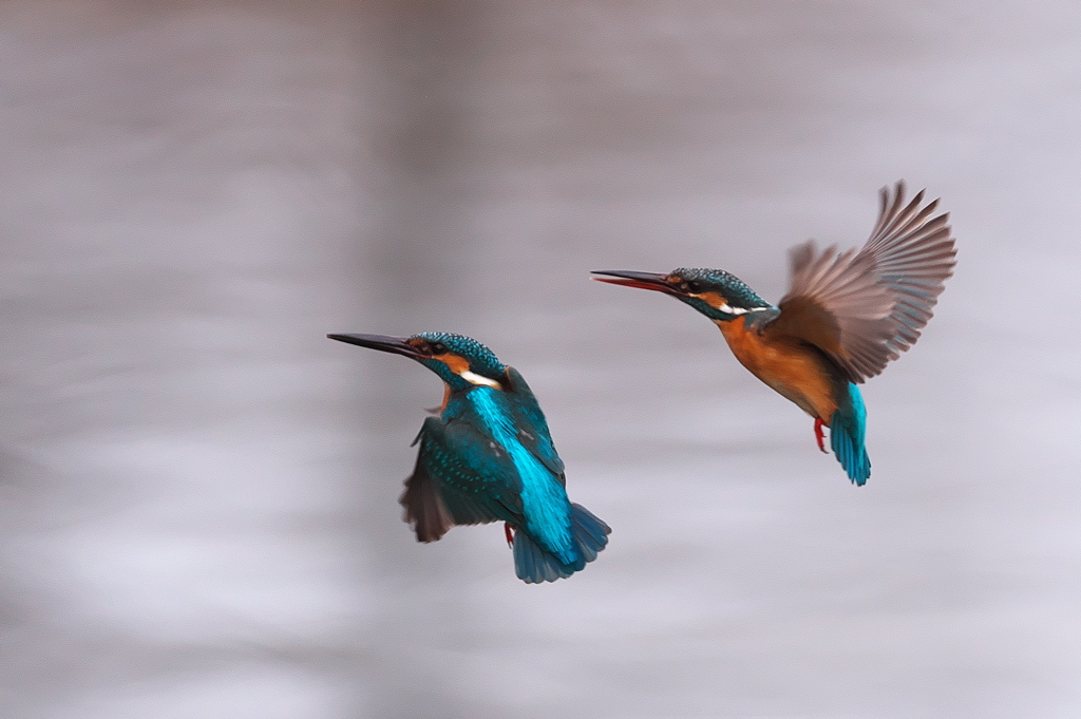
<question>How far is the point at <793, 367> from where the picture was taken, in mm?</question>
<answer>The camera is 776 millimetres from the point at <793, 367>.</answer>
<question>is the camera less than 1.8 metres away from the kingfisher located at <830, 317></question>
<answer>yes</answer>
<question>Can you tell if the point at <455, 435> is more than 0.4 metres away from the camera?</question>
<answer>yes</answer>
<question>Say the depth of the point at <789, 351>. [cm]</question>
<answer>About 77.2 centimetres from the camera.</answer>
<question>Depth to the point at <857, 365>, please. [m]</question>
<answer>It's roughly 0.772 metres from the lens.</answer>
